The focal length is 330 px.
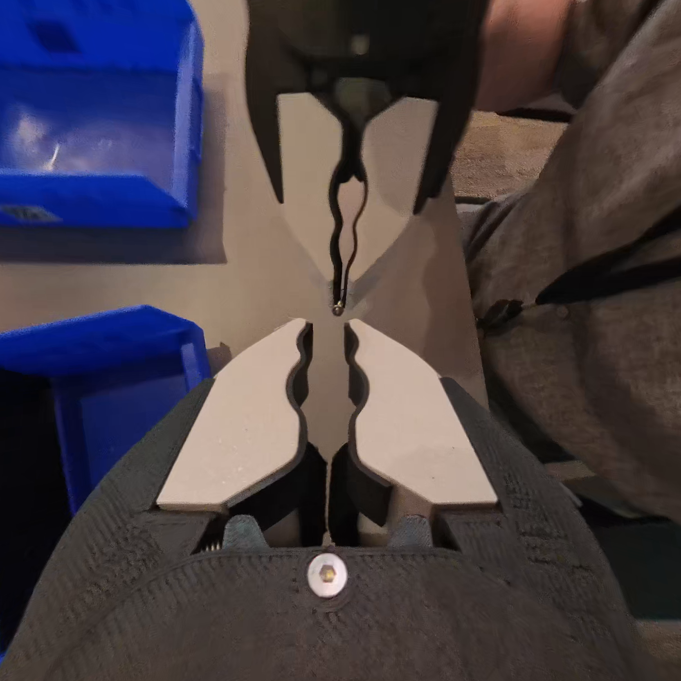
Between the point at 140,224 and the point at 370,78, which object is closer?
the point at 370,78

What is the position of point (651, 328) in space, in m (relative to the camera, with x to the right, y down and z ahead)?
(0.202, -0.007, 0.222)

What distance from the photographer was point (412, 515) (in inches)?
2.51

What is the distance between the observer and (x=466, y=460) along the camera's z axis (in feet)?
0.23

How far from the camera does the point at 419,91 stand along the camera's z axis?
5.10 inches

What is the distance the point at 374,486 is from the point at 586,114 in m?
0.35

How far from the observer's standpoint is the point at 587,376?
0.28 metres

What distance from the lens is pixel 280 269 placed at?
34.4 cm

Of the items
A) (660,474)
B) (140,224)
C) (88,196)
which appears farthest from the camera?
(140,224)

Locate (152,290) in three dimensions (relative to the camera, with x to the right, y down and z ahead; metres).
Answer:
(-0.191, -0.050, 0.328)

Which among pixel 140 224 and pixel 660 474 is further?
pixel 140 224

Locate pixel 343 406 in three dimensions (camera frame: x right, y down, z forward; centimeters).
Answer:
(0.2, 6.7, 32.7)

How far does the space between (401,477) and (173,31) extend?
18.04 inches

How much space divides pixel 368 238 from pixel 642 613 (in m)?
0.46

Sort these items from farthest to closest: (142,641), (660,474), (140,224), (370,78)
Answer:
1. (140,224)
2. (660,474)
3. (370,78)
4. (142,641)

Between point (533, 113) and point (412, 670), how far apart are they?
531 millimetres

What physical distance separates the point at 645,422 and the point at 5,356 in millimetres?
458

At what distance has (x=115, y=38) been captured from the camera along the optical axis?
0.33 metres

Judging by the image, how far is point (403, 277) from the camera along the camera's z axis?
0.35m

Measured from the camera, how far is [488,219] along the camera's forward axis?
452mm

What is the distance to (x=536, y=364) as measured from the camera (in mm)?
332

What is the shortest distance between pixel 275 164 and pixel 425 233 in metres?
0.26
